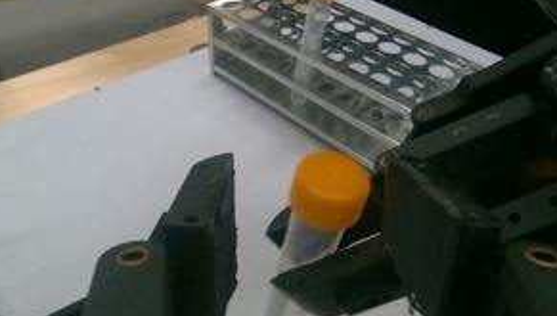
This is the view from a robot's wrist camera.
How far does pixel (466, 213) lie from the point of view of this shot?
=> About 7.2 cm
How far does pixel (389, 182) lie from the point of view of this shot?
=> About 10.5 cm
How far does pixel (504, 69) lie from the point of view of this shot?
=> About 14.0 cm
How far does pixel (456, 98) lie from the point of view of this shot?
=> About 14.8 cm
How far does pixel (192, 85) lie from the point of view of this shot?
=> About 41.5 cm
How far does pixel (54, 255) lie from the point of view of this shot?
=> About 26.2 cm
Distance from camera to pixel (337, 269): does it exceed 30 cm?
=> No
